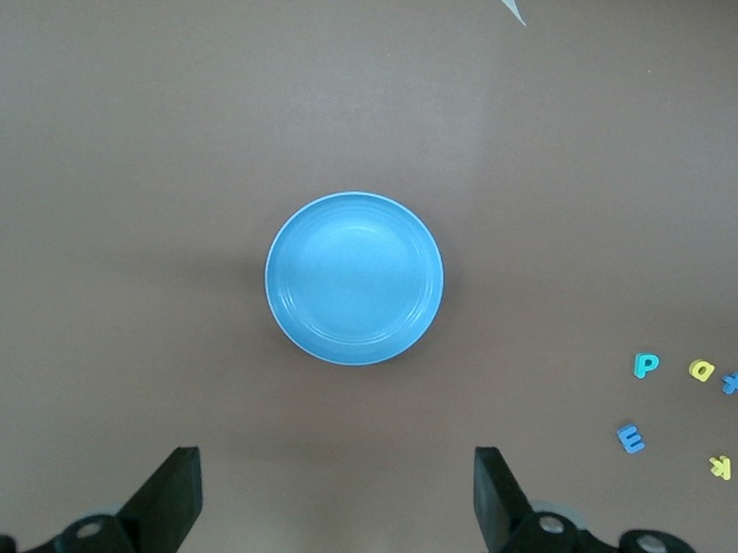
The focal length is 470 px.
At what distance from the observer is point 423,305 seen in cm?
53.6

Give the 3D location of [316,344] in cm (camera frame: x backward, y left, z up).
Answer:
(-53.5, 6.0, -7.8)

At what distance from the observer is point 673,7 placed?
0.496 meters

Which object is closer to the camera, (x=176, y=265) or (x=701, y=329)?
(x=176, y=265)

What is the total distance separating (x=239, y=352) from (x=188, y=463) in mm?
426

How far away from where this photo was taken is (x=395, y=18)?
0.487 meters

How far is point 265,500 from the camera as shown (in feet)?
1.947

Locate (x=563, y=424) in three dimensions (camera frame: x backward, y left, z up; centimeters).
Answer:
(-59.0, -24.9, -19.0)

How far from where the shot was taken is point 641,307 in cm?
56.3

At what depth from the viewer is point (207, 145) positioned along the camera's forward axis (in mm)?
504

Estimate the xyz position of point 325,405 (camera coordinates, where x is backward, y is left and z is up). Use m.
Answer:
(-0.571, 0.054, -0.159)

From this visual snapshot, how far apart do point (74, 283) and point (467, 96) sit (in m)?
0.490

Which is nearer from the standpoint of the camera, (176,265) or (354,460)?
(176,265)

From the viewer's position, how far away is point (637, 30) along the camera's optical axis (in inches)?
19.65

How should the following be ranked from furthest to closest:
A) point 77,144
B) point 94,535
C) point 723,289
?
1. point 723,289
2. point 77,144
3. point 94,535

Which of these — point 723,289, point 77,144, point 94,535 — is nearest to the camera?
point 94,535

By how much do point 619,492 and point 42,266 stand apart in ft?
2.540

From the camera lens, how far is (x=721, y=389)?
23.23 inches

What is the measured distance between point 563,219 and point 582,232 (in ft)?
0.094

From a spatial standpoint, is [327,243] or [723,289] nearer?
[327,243]

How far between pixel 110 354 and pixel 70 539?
509 millimetres

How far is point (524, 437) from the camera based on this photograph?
0.591 m

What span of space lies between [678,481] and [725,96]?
487 millimetres
